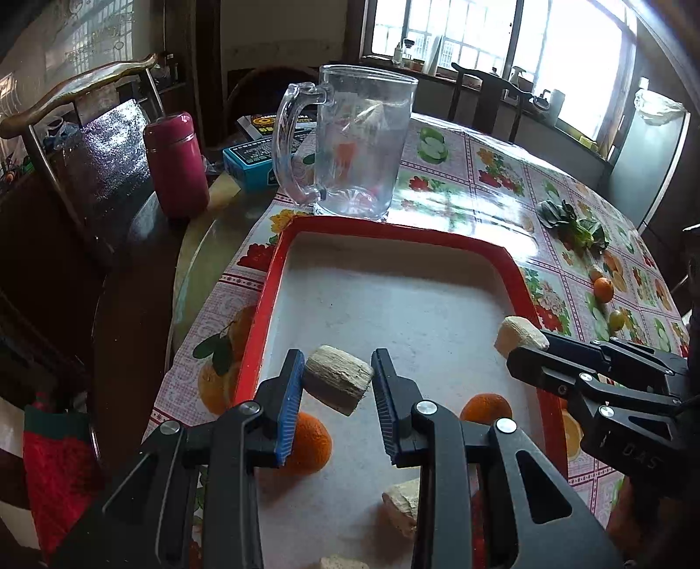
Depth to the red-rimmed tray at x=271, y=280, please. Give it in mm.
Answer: Approximately 179 millimetres.
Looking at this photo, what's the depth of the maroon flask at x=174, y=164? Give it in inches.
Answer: 9.7 inches from the camera.
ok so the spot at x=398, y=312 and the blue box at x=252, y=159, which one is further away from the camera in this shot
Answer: My answer is the blue box at x=252, y=159.
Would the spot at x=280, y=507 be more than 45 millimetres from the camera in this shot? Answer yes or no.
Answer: Yes
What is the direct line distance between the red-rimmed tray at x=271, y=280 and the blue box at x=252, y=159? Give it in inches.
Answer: Estimated: 7.2 inches.
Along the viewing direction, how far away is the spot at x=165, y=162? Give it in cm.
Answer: The spot at x=165, y=162 sits about 23.9 centimetres away.
